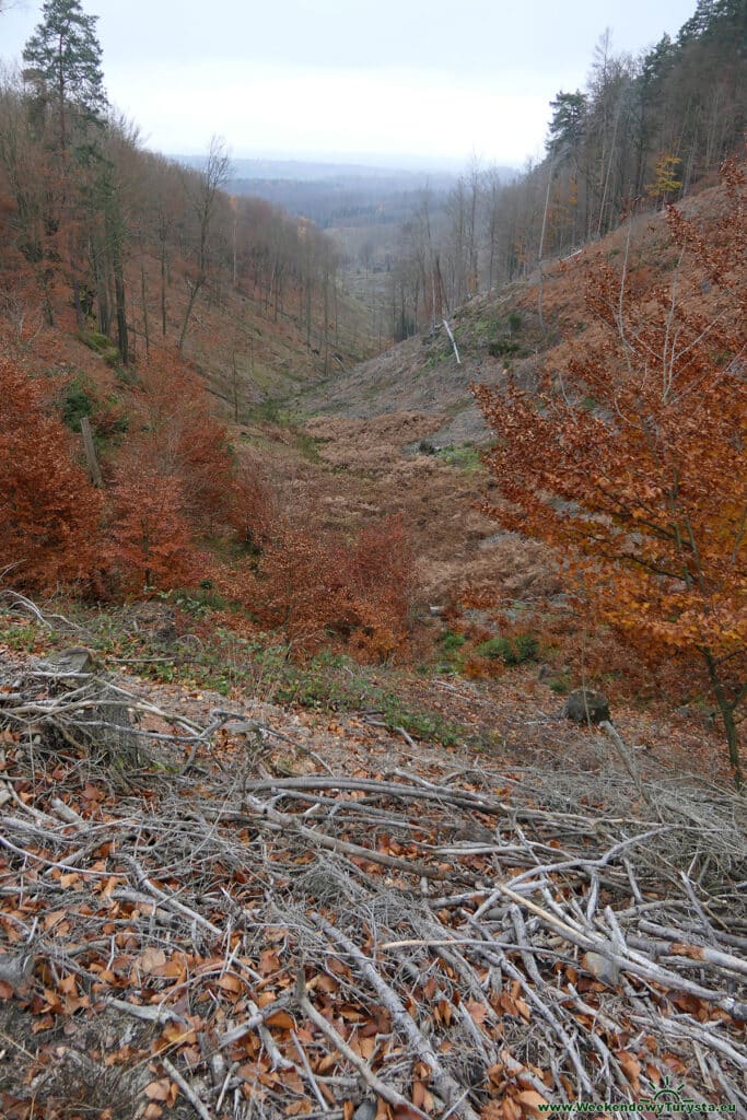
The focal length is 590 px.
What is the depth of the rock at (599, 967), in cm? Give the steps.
Edges: (583, 957), (619, 980)
True size ≈ 20.1 cm
Size in the image = √((619 − 583)² + (980 − 957)²) = 43 px
Distance = focal length × true size ÷ size in the image = 590 × 20.1 ÷ 43 = 275.8 cm
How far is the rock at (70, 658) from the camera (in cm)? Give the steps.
Edges: (49, 662), (96, 662)
True size ≈ 34.1 cm
Size in the image = 96 − 49 = 47 px
Distance = focal length × true size ÷ size in the image = 590 × 34.1 ÷ 47 = 428.1 cm
